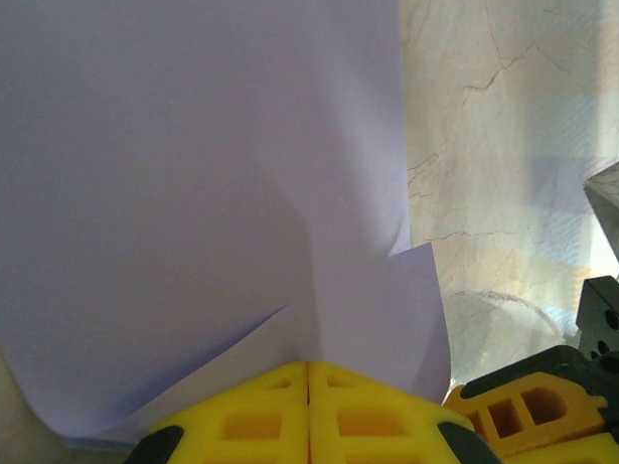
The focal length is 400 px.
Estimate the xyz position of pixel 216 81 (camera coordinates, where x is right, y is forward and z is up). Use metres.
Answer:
(-0.016, 0.068, 0.026)

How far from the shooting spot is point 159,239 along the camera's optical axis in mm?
65

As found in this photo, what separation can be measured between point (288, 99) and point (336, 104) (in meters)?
0.015

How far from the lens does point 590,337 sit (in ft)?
0.458

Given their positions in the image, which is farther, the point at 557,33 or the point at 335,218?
the point at 557,33

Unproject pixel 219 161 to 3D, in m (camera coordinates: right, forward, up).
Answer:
(-0.016, 0.071, 0.013)

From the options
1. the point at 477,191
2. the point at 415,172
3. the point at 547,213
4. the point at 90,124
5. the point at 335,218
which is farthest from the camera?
the point at 547,213

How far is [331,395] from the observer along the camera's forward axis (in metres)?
0.073

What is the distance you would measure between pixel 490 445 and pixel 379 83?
10.7cm

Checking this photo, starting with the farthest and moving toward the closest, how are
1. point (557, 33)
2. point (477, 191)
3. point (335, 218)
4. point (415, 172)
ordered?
point (557, 33) → point (477, 191) → point (415, 172) → point (335, 218)

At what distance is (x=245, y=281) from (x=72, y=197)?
0.035 metres

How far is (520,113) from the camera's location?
17.0 centimetres

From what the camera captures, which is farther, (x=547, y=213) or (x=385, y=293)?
(x=547, y=213)

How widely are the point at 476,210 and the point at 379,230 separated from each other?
6.3 cm

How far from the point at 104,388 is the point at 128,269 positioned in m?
0.019

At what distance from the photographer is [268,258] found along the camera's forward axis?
0.270 feet

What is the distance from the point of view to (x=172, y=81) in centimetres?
6.3

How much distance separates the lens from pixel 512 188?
0.580 ft

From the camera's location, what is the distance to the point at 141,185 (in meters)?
0.062

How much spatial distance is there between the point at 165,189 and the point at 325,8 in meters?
0.052

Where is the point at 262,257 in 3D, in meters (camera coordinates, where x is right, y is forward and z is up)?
(-0.010, 0.081, -0.005)

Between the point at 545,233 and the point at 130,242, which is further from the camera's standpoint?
the point at 545,233

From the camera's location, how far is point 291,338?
90 mm
